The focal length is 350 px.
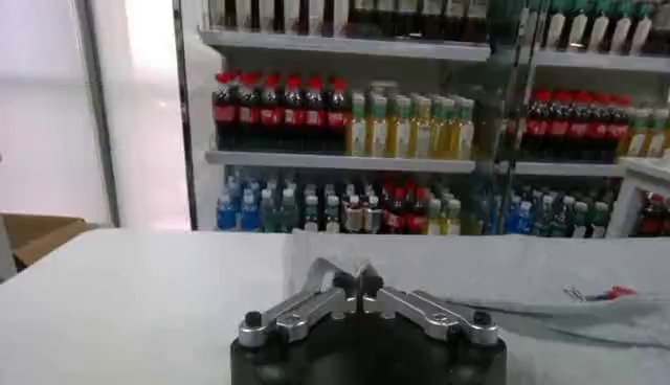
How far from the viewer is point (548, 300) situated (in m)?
0.305

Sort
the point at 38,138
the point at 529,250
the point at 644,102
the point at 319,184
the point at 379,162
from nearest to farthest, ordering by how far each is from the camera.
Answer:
1. the point at 529,250
2. the point at 379,162
3. the point at 319,184
4. the point at 644,102
5. the point at 38,138

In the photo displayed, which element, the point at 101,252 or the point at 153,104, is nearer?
the point at 101,252

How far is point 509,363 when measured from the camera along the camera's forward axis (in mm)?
235

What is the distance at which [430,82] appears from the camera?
1.436 m

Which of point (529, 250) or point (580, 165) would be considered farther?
point (580, 165)

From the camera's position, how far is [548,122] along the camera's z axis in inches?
46.16

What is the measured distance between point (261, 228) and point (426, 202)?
588 mm

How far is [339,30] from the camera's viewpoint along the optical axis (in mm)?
1063

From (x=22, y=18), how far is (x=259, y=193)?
4.534ft

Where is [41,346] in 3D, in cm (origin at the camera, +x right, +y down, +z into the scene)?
(-19.5, 9.9, 22.7)

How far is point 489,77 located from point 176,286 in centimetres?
112.3

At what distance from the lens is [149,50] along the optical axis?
1580 millimetres

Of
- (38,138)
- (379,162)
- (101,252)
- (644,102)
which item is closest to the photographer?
(101,252)

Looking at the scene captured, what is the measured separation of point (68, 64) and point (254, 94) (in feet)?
3.736

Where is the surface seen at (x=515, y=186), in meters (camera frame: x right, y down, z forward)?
(0.723, -0.041, 1.385)

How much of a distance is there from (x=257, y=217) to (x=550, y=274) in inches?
38.00

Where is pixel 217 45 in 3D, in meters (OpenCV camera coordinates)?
(-0.366, -0.466, 1.058)

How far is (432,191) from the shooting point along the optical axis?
4.417ft

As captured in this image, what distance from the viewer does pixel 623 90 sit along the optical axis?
4.861 feet

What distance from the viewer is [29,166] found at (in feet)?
5.652

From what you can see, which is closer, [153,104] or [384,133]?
[384,133]

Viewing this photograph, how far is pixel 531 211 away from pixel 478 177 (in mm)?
284
